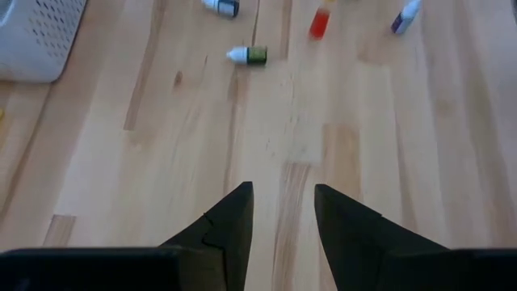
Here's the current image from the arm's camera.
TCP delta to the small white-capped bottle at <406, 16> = 7 inches to the right, 4 inches up, 10 inches forward
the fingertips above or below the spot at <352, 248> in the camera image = above
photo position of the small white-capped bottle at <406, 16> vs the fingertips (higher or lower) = higher
